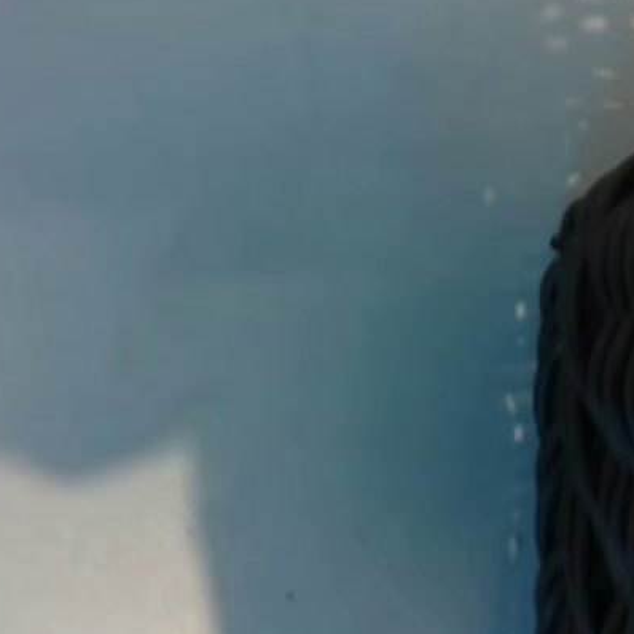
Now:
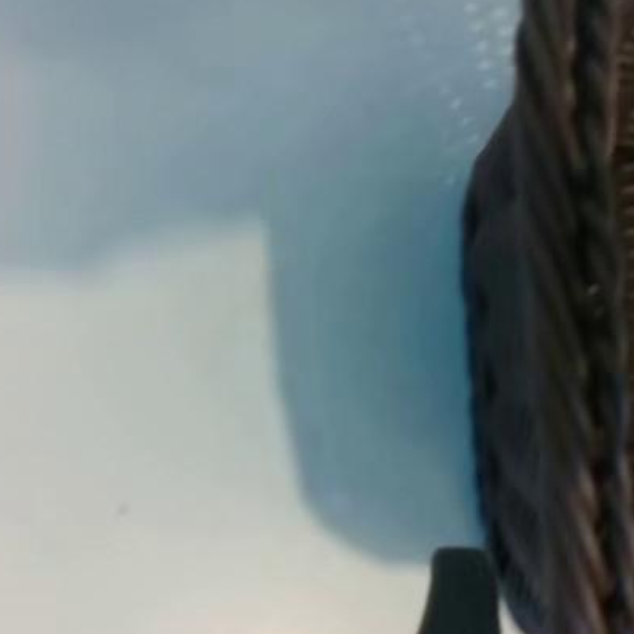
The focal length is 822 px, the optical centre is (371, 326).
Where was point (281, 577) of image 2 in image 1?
out of view
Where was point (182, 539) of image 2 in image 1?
out of view
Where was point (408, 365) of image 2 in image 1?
[449, 515]
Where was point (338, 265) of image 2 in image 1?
[360, 372]
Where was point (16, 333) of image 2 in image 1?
out of view
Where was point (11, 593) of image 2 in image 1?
out of view
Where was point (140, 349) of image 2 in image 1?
[38, 519]
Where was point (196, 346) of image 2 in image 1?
[133, 508]
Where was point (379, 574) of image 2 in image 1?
out of view
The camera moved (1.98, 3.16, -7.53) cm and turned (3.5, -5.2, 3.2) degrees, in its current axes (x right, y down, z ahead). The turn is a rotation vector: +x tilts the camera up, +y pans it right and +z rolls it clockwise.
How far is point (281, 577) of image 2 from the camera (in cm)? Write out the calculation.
Same point in image 1: out of view, so can't triangulate
Estimated depth: about 21.3 cm
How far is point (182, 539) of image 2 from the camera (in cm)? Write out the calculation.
Same point in image 1: out of view, so can't triangulate
Estimated depth: about 20.3 cm
